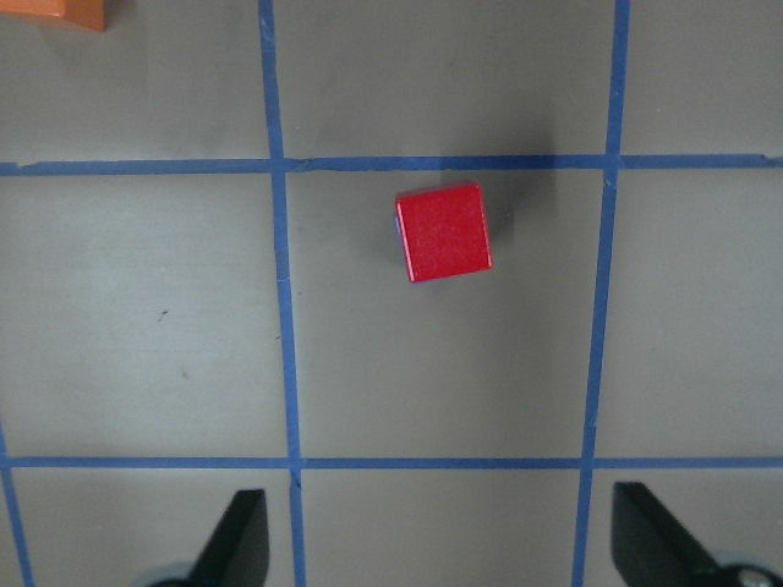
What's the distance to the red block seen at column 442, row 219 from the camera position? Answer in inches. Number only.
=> 14.4
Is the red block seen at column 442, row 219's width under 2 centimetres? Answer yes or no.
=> No
